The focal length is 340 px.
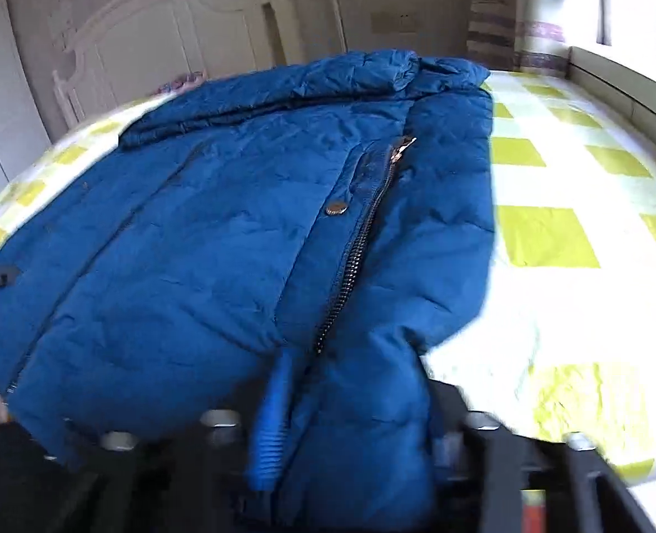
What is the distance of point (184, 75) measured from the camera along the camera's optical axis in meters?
1.252

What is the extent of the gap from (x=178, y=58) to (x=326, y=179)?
4.771 feet

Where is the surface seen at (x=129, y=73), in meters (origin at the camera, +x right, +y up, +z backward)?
(-0.964, 0.934, -1.257)

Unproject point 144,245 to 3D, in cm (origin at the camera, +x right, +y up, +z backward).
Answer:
(-12.3, 1.4, -20.5)

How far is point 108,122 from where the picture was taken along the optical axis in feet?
2.085

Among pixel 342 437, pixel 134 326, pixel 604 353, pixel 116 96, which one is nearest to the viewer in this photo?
pixel 342 437

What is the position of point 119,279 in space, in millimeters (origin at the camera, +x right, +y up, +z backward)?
(-129, -7, -184)

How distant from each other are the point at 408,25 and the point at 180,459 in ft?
4.469

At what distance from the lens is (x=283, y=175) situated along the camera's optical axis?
22.9 cm

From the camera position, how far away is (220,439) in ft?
0.226

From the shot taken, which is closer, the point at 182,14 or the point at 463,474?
the point at 463,474

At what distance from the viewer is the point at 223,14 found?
104.2cm

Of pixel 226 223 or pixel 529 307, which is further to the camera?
pixel 226 223

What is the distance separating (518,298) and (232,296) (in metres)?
0.134

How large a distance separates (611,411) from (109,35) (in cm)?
192.6

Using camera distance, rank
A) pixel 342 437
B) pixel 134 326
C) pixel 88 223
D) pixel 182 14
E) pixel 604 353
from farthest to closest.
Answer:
pixel 182 14, pixel 88 223, pixel 134 326, pixel 604 353, pixel 342 437

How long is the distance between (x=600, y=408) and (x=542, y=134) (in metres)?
0.267

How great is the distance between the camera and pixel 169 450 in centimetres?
6.5

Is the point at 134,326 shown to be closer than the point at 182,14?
Yes

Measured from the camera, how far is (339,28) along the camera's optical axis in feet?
3.479

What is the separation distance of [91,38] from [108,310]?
1.834 meters

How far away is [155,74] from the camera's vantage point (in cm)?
125.7

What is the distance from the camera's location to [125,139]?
429 mm
